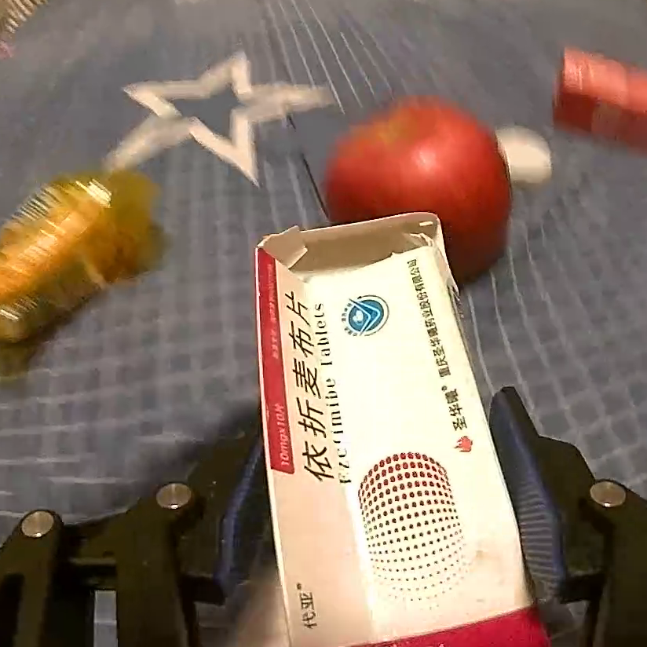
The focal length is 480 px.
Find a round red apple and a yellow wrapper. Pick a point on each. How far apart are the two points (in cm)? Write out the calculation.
Round red apple: pixel (421, 156), depth ≈ 16.6 cm
Yellow wrapper: pixel (85, 234), depth ≈ 16.5 cm
Offset in the image plane ≈ 13.7 cm
Depth offset = 16.6 − 16.5 = 0.1 cm
Distance = √(offset in the image plane² + depth offset²) = √(13.7² + 0.1²) = 13.7 cm
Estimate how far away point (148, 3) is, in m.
0.408
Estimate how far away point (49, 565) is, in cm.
5.0
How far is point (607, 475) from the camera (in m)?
0.138
